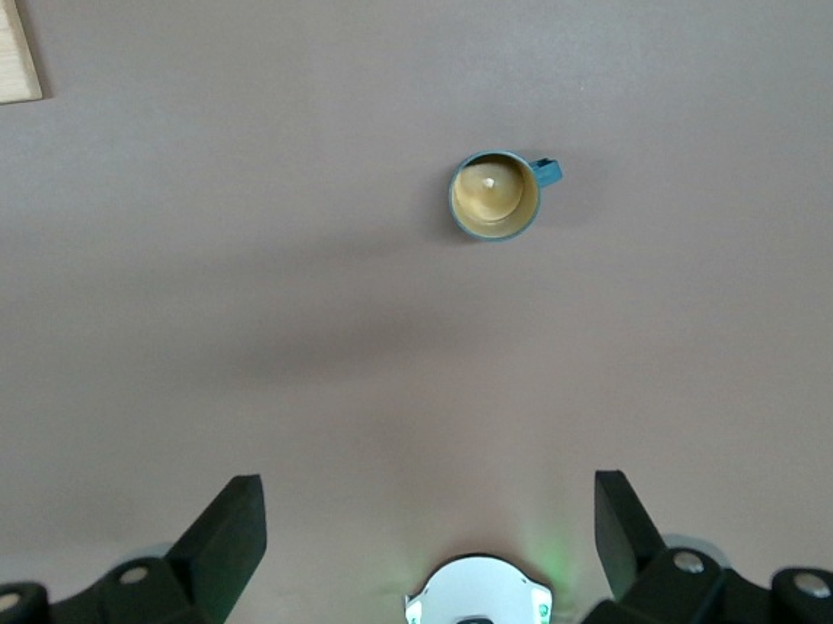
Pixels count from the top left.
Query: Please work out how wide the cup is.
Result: approximately 95 millimetres
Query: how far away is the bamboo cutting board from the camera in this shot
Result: approximately 557 millimetres
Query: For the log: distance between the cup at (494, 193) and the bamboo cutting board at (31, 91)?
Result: approximately 477 millimetres
